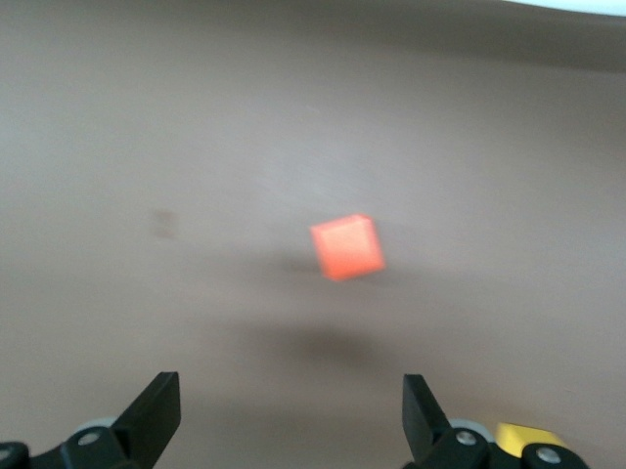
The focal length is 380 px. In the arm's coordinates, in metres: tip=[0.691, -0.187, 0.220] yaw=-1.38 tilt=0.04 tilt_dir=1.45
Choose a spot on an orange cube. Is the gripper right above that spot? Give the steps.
Orange cube: pixel (346, 243)
Going straight down, the gripper lands at: (315, 282)
Error right in the image ≈ 0.031 m
Error up in the image ≈ 0.044 m
Image right, in the arm's axes = (cos(yaw), sin(yaw)) = (cos(-1.38), sin(-1.38)) = (0.190, -0.982)
Image up, in the arm's axes = (-sin(yaw), cos(yaw)) = (0.982, 0.190)
Move = error right × image right + error up × image up = 0.031 × (0.190, -0.982) + 0.044 × (0.982, 0.190) = (0.049, -0.022) m
Goal = tip + move = (0.691, -0.187) + (0.049, -0.022) = (0.740, -0.209) m
Distance to move = √(0.049² + (-0.022)²) = 0.054 m
Lined up (within 0.02 m)? 0.054 ≥ 0.02, so no
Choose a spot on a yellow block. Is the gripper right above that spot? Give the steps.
Yellow block: pixel (512, 437)
Going straight down, the gripper lands at: (315, 282)
Error right in the image ≈ 0.188 m
Error up in the image ≈ -0.148 m
Image right, in the arm's axes = (cos(yaw), sin(yaw)) = (cos(-1.38), sin(-1.38)) = (0.190, -0.982)
Image up, in the arm's axes = (-sin(yaw), cos(yaw)) = (0.982, 0.190)
Move = error right × image right + error up × image up = 0.188 × (0.190, -0.982) + (-0.148) × (0.982, 0.190) = (-0.110, -0.213) m
Goal = tip + move = (0.691, -0.187) + (-0.110, -0.213) = (0.581, -0.400) m
Distance to move = √((-0.110)² + (-0.213)²) = 0.240 m
Lined up (within 0.02 m)? 0.240 ≥ 0.02, so no
